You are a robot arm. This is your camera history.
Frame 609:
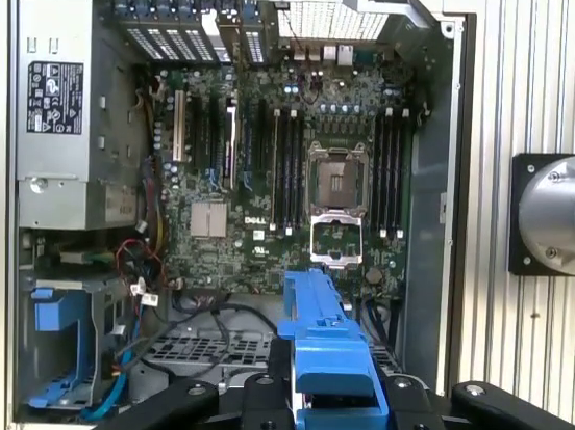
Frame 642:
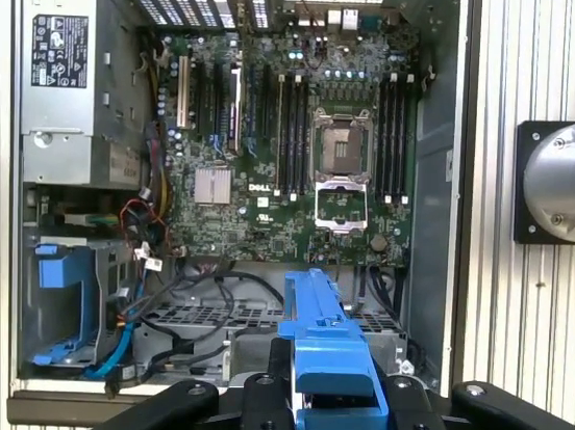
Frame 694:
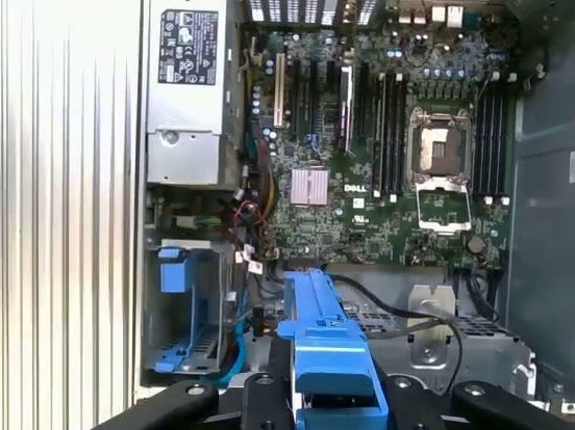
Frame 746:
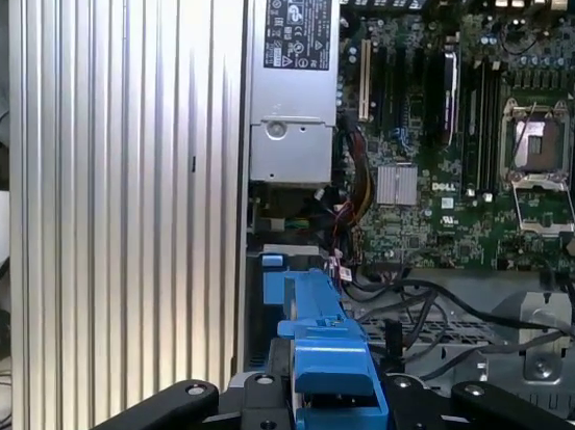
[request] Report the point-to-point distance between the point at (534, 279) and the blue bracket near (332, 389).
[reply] Approx. 47.8 cm
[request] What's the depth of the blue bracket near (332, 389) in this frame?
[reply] Approx. 9.9 cm
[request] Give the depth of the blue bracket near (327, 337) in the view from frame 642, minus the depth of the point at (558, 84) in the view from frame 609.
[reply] -41.8 cm
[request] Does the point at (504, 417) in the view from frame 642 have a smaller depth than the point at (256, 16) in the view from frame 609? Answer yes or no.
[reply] Yes
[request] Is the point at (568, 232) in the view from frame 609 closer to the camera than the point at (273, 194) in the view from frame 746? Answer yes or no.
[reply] No
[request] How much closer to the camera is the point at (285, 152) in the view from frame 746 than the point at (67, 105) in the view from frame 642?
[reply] 4.9 cm
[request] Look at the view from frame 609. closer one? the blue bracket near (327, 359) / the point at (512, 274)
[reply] The blue bracket near (327, 359)
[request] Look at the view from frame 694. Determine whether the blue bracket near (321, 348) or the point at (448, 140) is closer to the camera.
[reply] The blue bracket near (321, 348)
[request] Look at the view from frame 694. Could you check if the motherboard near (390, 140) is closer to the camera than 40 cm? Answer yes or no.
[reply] No
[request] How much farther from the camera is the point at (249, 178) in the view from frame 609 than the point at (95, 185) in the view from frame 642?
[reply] 13.3 cm
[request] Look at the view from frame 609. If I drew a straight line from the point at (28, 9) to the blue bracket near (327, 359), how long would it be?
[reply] Approx. 41.8 cm
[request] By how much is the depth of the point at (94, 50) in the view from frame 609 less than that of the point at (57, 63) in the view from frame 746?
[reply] 11.6 cm
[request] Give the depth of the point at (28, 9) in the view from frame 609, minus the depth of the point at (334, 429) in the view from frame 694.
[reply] 27.6 cm
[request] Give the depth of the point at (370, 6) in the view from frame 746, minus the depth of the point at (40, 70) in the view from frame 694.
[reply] -7.3 cm
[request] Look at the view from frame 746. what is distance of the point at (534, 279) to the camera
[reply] Approx. 48.3 cm
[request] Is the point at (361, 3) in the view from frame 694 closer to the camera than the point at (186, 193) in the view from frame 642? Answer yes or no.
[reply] Yes
